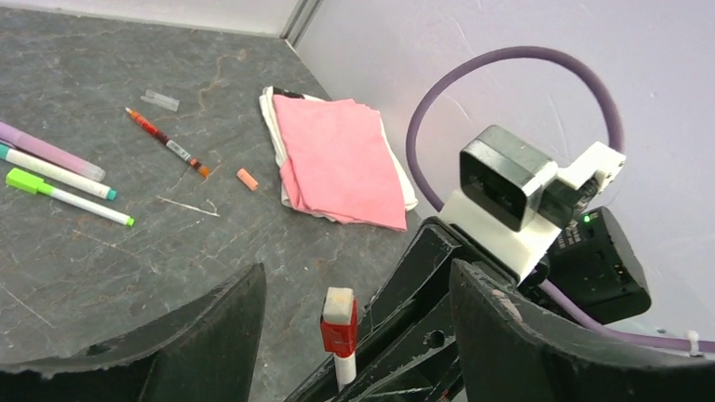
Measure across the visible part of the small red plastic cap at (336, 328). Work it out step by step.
Physical size ~ 1.4 cm
Edge pixels: (320, 328), (357, 328)
Size in the image = 357 - 320 = 37 px
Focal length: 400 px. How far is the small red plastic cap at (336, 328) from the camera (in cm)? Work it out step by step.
Depth = focal length * physical size / size in the image = 400 * 1.4 / 37 = 15.1 cm
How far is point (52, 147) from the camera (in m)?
0.382
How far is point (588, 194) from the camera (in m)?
0.188
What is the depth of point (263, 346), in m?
0.416
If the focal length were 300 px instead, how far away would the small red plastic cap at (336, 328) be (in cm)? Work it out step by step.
Depth = focal length * physical size / size in the image = 300 * 1.4 / 37 = 11.4 cm
